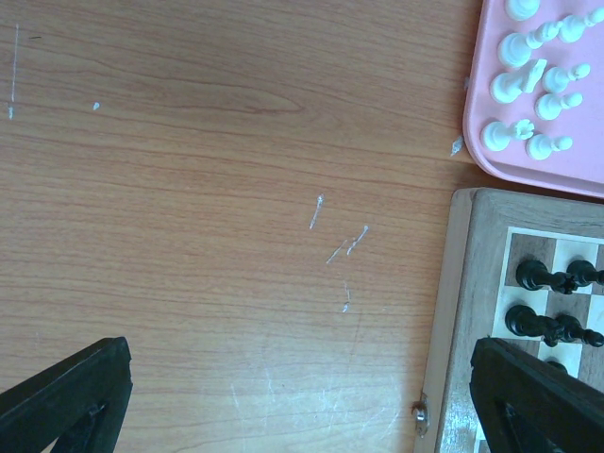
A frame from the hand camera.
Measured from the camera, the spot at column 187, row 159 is 20.0 centimeters away.
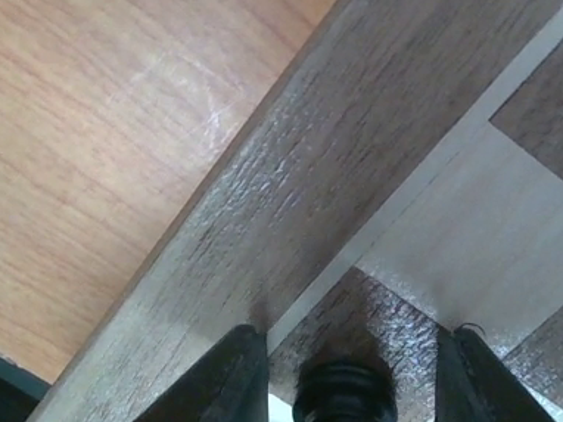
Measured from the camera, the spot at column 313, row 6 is 9.8 centimeters away.
